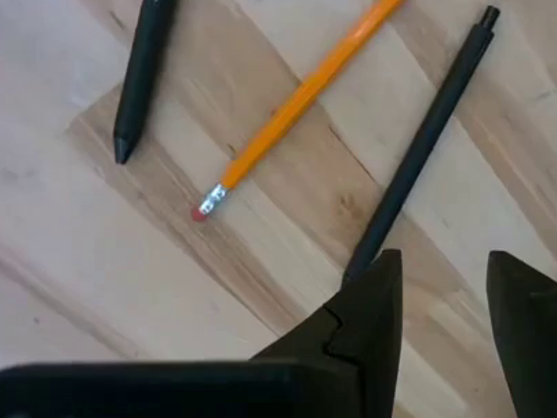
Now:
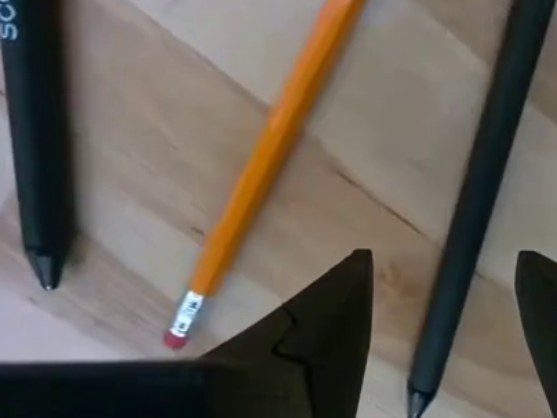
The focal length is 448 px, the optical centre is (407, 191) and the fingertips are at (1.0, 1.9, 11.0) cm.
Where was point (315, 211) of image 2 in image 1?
[310, 151]
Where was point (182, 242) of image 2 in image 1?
[218, 153]
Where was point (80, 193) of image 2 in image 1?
[156, 105]
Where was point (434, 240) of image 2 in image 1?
[379, 185]
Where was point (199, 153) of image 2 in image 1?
[245, 98]
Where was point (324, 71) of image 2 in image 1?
[338, 67]
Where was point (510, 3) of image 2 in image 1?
[455, 57]
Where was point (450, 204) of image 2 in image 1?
[393, 164]
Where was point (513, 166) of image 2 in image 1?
[436, 151]
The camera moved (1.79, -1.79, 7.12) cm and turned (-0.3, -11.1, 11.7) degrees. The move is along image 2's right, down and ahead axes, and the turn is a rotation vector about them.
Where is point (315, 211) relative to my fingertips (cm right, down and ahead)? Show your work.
Same point in image 1: (310, 151)
Lens distortion: small
With the camera's turn undone = (310, 151) rotated by (0.3, 11.1, -11.7) degrees = (392, 161)
Shift in x = 392 - 315 = 77 px
Pixels from centre = 392 - 407 = -15 px
Depth = (focal length × move right - pixels from centre × move ahead) / shift = (448 × 1.79 - (-15) × 7.12) / 77 = (801.92 - (-106.8)) / 77 = 908.72 / 77 = 11.8 cm
Right of the camera = (x - centre x) × depth / focal length = (315 - 407) × 11.8 / 448 = -2.4 cm
Down from the camera = (y - centre y) × depth / focal length = (211 - 191) × 11.8 / 448 = 0.5 cm
Offset = (right, down, depth) - fingertips = (-2.4, 0.5, 11.8) - (1.0, 1.9, 11.0) = (-3.4, -1.4, 0.8) cm
Would closing now pinch that exact spot? maybe
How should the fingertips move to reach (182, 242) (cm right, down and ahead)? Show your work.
Same point in image 1: (218, 153)
Lens distortion: small
With the camera's turn undone = (218, 153) rotated by (0.3, 11.1, -11.7) degrees = (309, 181)
Shift in x = 309 - 182 = 127 px
Pixels from centre = 309 - 407 = -98 px
Depth = (focal length × move right - pixels from centre × move ahead) / shift = (448 × 1.79 - (-98) × 7.12) / 127 = (801.92 - (-697.76)) / 127 = 1499.68 / 127 = 11.8 cm
Right of the camera = (x - centre x) × depth / focal length = (182 - 407) × 11.8 / 448 = -5.9 cm
Down from the camera = (y - centre y) × depth / focal length = (242 - 191) × 11.8 / 448 = 1.3 cm
Offset = (right, down, depth) - fingertips = (-5.9, 1.3, 11.8) - (1.0, 1.9, 11.0) = (-6.9, -0.6, 0.8) cm
Would closing now pinch that exact spot? no
